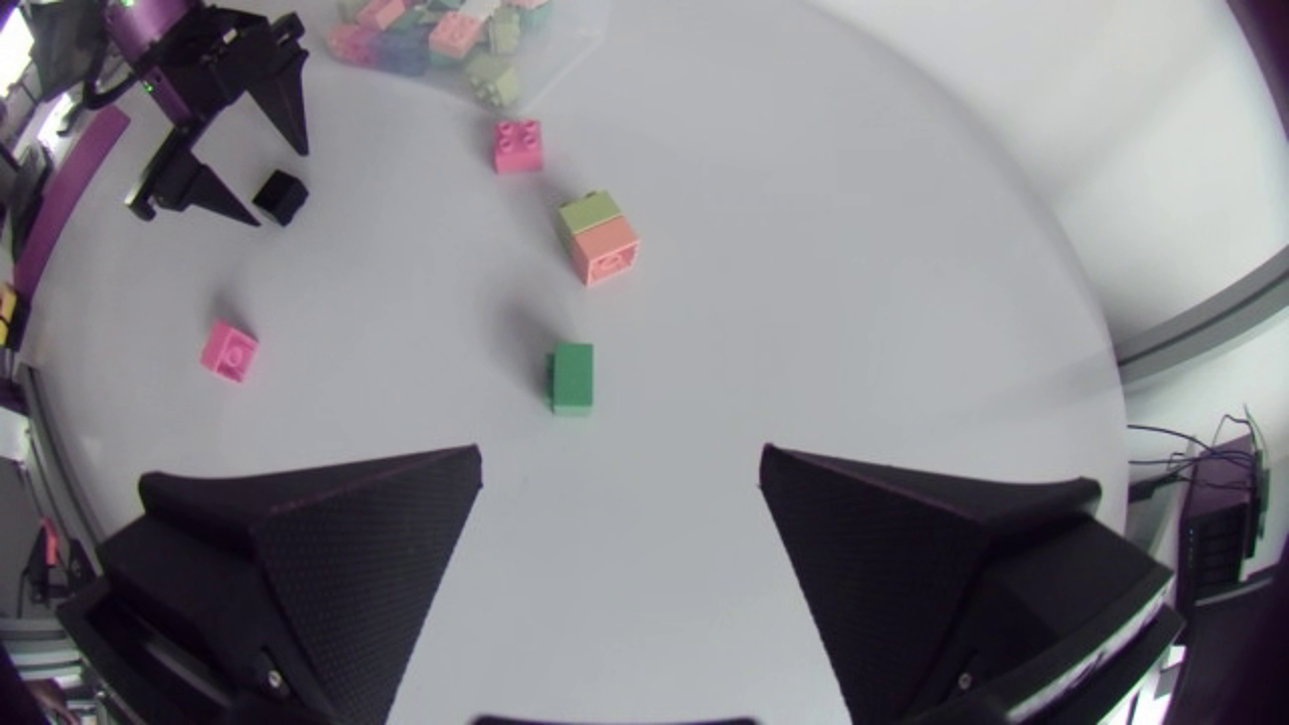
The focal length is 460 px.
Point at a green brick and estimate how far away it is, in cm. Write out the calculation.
Pixel: (570, 377)
Opposite edges: (569, 343), (569, 413)
Span in the image = 413 − 343 = 70 px
Real span ≈ 3.4 cm
Distance from the camera = focal length × real span ÷ span in the image = 460 × 3.4 ÷ 70 = 22.3 cm
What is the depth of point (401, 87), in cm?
30.7
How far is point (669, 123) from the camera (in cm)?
31.9
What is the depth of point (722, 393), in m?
0.257
